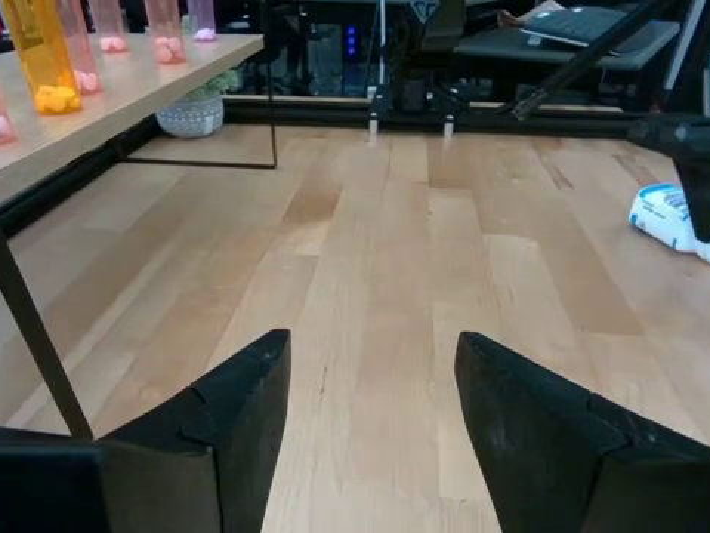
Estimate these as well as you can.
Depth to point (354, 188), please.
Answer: Roughly 54 centimeters
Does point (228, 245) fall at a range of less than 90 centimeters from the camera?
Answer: Yes
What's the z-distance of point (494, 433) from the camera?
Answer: Roughly 9 centimeters
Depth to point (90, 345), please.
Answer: Roughly 31 centimeters
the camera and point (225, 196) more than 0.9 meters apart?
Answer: No
